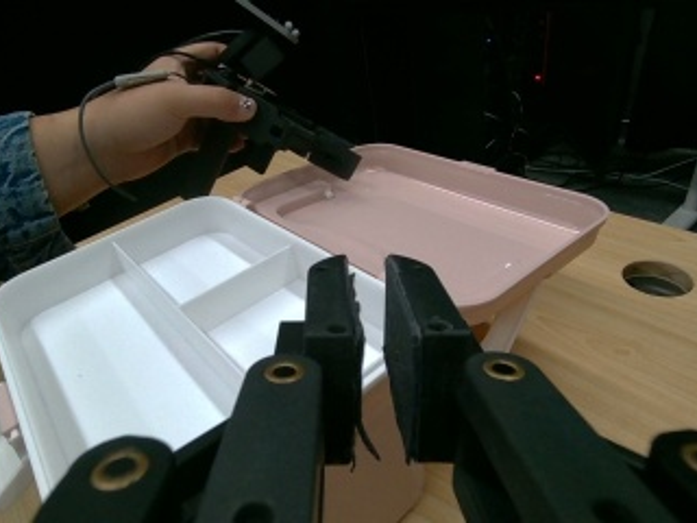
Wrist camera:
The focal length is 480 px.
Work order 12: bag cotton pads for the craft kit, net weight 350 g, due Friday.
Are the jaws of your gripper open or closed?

Slightly open

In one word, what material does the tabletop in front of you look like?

Wood

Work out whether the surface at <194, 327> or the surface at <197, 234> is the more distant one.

The surface at <197, 234>.

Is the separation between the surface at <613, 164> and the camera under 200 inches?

Yes.

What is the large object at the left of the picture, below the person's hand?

A white divided tray

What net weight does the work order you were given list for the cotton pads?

350 g

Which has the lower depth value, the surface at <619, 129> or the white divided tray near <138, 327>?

The white divided tray near <138, 327>.

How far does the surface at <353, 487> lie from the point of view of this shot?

Around 8.4 inches.

